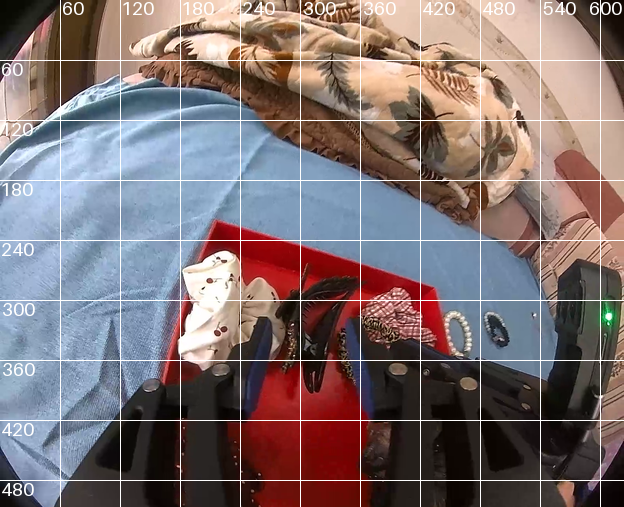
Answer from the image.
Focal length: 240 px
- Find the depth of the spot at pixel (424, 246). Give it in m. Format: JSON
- {"result_m": 0.350}
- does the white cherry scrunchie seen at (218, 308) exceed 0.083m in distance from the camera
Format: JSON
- {"result": true}
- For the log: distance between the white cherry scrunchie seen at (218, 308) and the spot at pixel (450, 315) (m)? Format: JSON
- {"result_m": 0.290}
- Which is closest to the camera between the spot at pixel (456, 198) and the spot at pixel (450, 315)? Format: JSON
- {"result": "spot at pixel (450, 315)"}
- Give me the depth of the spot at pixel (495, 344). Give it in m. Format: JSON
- {"result_m": 0.292}
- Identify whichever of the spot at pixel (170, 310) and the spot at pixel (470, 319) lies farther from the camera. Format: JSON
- {"result": "spot at pixel (470, 319)"}
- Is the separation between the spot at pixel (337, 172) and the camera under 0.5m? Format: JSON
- {"result": true}
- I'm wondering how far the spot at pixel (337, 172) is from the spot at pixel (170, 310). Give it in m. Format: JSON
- {"result_m": 0.322}
